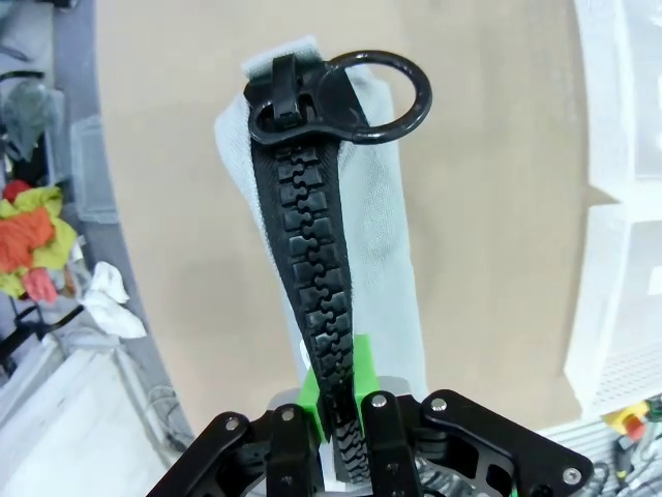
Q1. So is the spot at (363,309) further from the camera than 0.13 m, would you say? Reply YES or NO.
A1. YES

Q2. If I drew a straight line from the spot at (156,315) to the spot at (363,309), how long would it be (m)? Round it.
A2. 0.22 m

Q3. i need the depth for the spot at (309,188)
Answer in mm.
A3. 115 mm

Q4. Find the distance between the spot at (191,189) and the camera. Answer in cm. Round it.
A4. 29 cm

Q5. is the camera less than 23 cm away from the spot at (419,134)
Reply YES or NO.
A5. NO

